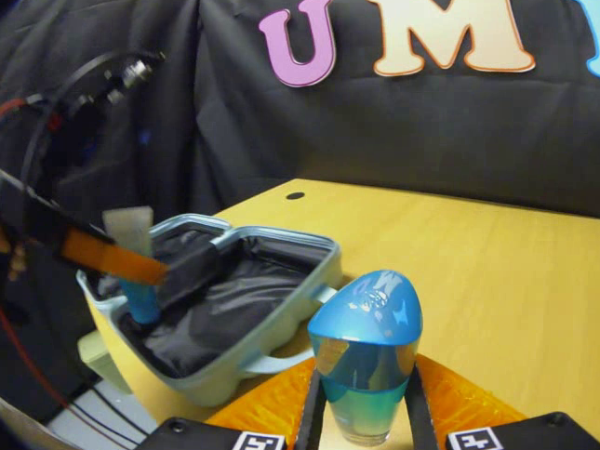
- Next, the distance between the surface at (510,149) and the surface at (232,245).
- ~642 mm.
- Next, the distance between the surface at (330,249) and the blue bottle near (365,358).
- ~357 mm.
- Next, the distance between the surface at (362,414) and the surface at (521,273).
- ~424 mm.
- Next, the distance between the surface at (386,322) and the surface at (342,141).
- ~773 mm.
